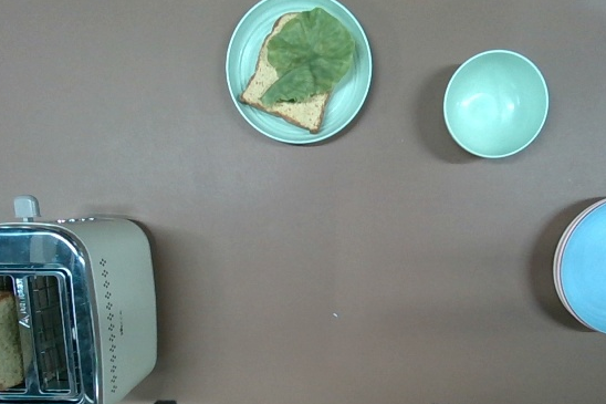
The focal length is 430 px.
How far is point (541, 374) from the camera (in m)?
0.66
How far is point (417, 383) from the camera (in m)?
0.66
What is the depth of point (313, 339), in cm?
65.7
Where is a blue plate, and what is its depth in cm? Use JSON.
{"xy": [348, 95], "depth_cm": 59.2}
